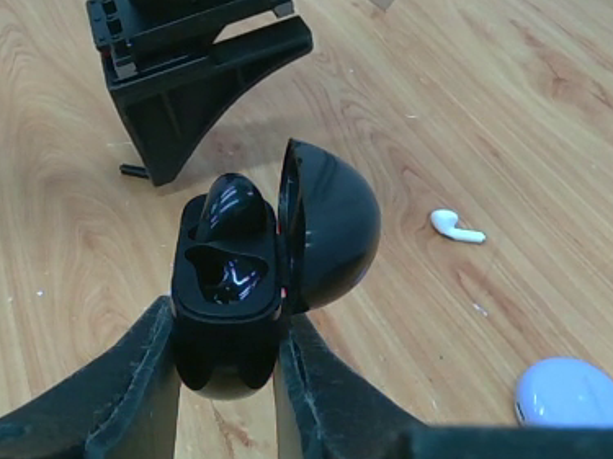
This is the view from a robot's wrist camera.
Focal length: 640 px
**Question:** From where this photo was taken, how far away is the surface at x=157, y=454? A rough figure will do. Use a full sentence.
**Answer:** Looking through the camera, the surface at x=157, y=454 is about 10 centimetres away.

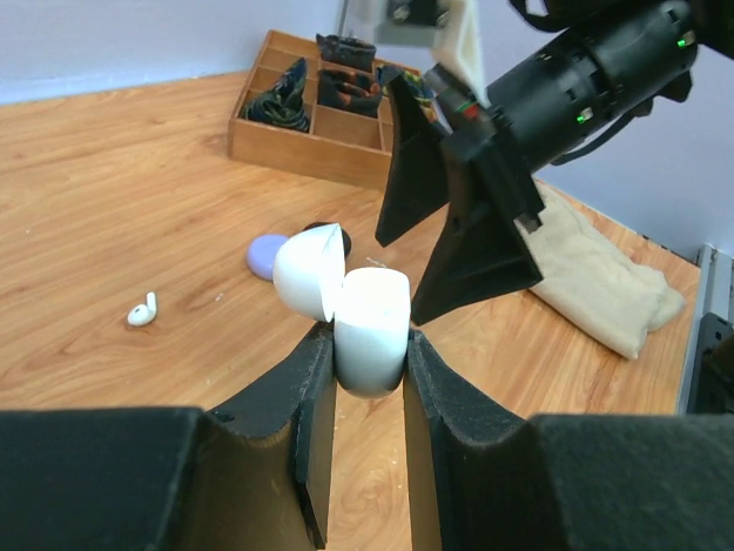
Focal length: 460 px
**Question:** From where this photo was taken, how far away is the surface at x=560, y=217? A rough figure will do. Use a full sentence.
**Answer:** Looking through the camera, the surface at x=560, y=217 is about 50 centimetres away.

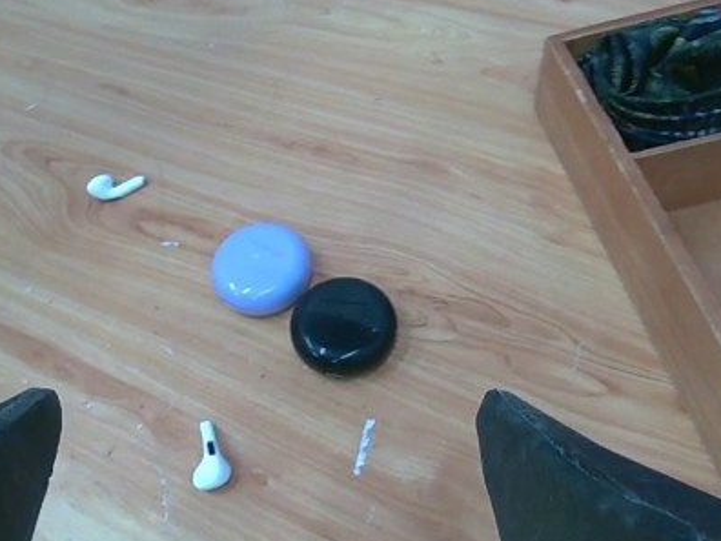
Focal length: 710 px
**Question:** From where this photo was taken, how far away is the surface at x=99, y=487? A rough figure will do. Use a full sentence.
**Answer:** Looking through the camera, the surface at x=99, y=487 is about 30 centimetres away.

